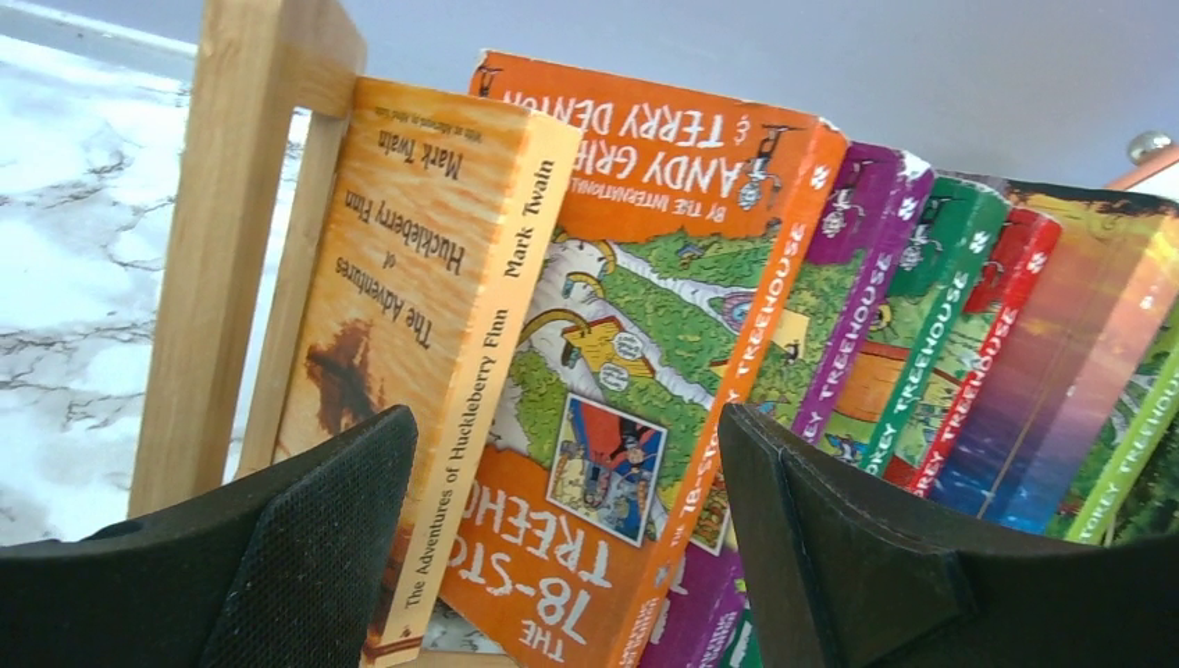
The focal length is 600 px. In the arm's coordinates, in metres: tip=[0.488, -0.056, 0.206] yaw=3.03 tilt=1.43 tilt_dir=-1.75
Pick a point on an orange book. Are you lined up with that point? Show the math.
Orange book: at (705, 167)
Going straight down, the gripper lands at: (471, 509)
Error right in the picture ≈ 0.029 m
Error up in the picture ≈ 0.070 m
Picture right, in the arm's axes = (cos(yaw), sin(yaw)) = (cos(3.03), sin(3.03)) = (-0.994, 0.111)
Picture up, in the arm's axes = (-sin(yaw), cos(yaw)) = (-0.111, -0.994)
Move = error right · picture right + error up · picture up = 0.029 · (-0.994, 0.111) + 0.070 · (-0.111, -0.994) = (-0.037, -0.066) m
Goal = tip + move = (0.488, -0.056) + (-0.037, -0.066) = (0.451, -0.122) m
Distance to move = √((-0.037)² + (-0.066)²) = 0.076 m
Lined up (within 0.02 m)? 0.076 ≥ 0.02, so no
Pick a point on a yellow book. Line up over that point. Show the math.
Yellow book: at (456, 160)
Going straight down, the gripper lands at: (471, 509)
Error right in the picture ≈ -0.035 m
Error up in the picture ≈ 0.074 m
Picture right, in the arm's axes = (cos(yaw), sin(yaw)) = (cos(3.03), sin(3.03)) = (-0.994, 0.111)
Picture up, in the arm's axes = (-sin(yaw), cos(yaw)) = (-0.111, -0.994)
Move = error right · picture right + error up · picture up = -0.035 · (-0.994, 0.111) + 0.074 · (-0.111, -0.994) = (0.027, -0.077) m
Goal = tip + move = (0.488, -0.056) + (0.027, -0.077) = (0.515, -0.133) m
Distance to move = √(0.027² + (-0.077)²) = 0.082 m
Lined up before moving (within 0.02 m)? 0.082 ≥ 0.02, so no
